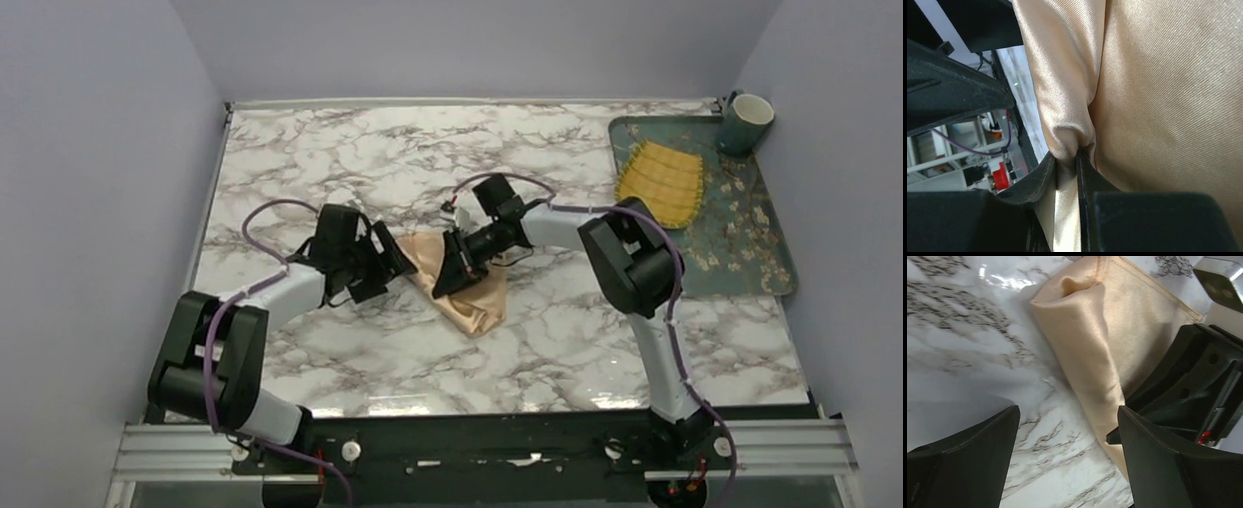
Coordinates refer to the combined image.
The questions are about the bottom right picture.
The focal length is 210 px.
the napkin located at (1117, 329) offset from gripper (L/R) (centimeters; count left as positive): -4
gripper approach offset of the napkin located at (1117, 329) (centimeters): 7
